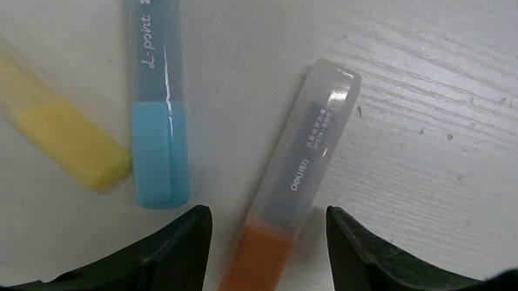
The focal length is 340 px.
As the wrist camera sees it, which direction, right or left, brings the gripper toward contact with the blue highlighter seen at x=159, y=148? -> Left.
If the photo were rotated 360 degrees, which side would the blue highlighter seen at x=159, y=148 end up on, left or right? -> Left.
